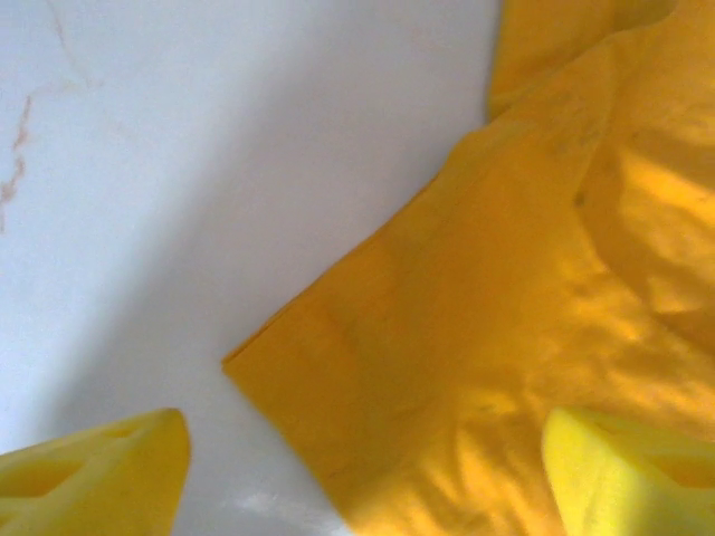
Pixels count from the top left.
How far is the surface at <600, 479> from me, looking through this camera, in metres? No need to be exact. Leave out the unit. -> 0.07
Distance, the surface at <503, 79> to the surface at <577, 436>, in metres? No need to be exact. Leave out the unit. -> 0.15
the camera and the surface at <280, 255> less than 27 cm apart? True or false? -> true
